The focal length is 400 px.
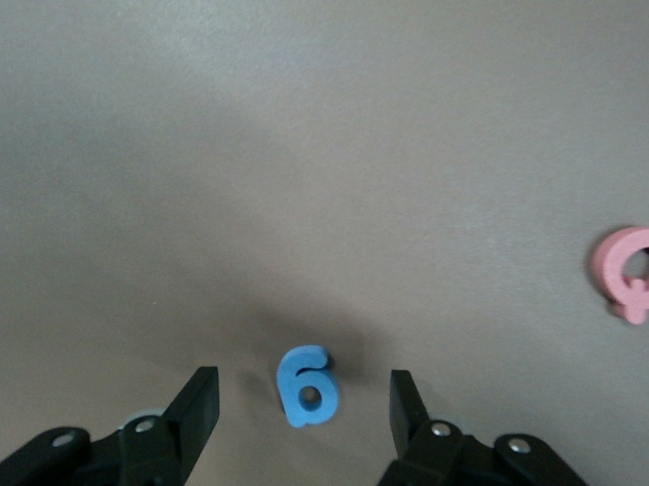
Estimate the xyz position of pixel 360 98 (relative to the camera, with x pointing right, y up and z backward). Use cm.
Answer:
(1.4, 5.8, -16.0)

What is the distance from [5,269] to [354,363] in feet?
0.517

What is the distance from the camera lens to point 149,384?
178 mm

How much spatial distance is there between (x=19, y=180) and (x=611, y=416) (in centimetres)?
27.5

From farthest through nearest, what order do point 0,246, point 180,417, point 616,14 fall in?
point 0,246 → point 616,14 → point 180,417

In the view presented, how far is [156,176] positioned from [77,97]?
0.149 feet

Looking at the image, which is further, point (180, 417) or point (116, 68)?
point (116, 68)

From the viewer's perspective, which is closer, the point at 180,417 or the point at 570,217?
the point at 180,417

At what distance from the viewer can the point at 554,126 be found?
0.158 metres

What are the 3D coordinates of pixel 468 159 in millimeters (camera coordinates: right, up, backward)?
(58, 34, -161)

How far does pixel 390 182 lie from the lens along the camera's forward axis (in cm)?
16.3

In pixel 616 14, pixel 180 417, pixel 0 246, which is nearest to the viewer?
pixel 180 417

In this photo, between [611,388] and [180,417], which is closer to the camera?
[180,417]

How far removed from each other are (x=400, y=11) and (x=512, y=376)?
15.8cm

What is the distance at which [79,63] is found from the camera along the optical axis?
0.536ft

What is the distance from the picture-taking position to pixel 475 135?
16.0 centimetres

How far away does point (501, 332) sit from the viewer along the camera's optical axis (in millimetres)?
168

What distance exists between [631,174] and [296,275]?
14.3 cm

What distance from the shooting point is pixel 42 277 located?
0.571 feet

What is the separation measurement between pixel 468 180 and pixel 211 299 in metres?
0.119

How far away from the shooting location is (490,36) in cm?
15.5

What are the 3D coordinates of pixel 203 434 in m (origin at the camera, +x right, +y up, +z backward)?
(-0.042, -0.067, -0.138)

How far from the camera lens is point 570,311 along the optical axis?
0.166m
